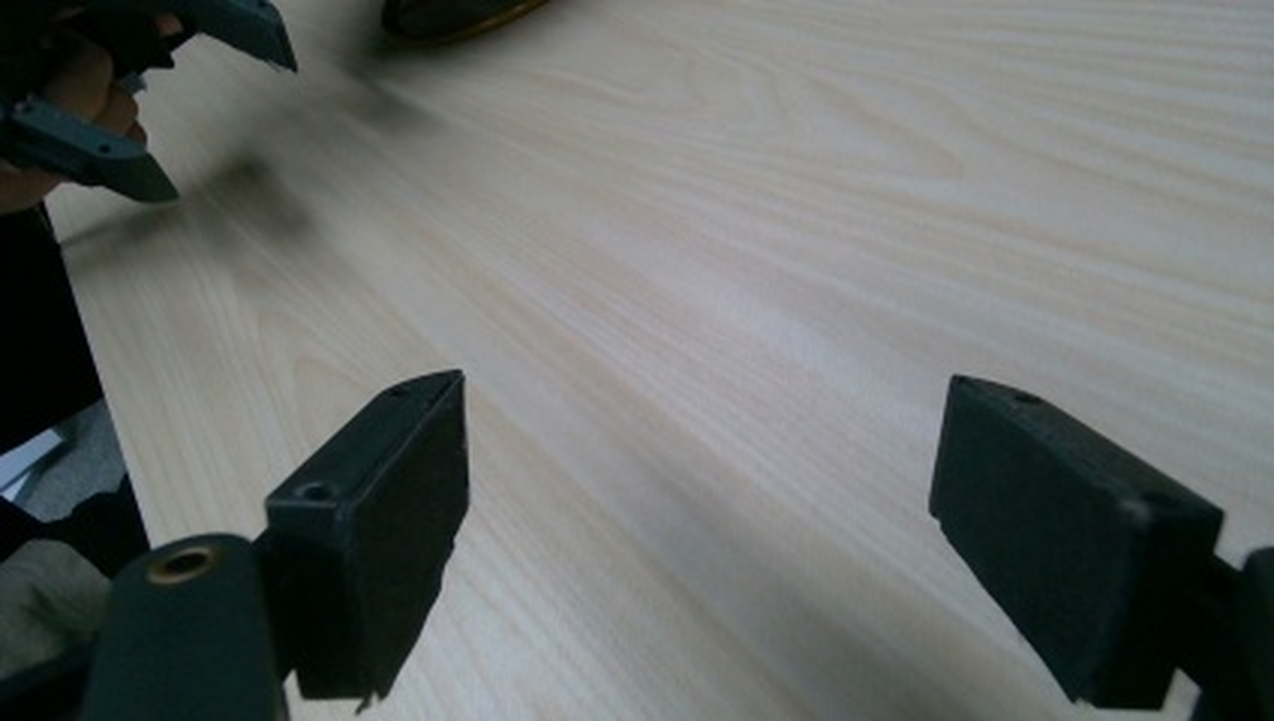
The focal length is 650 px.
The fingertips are 4.6 cm off the work surface.
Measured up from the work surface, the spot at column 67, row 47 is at 8.6 cm.
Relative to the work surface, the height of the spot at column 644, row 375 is 0.0 cm.
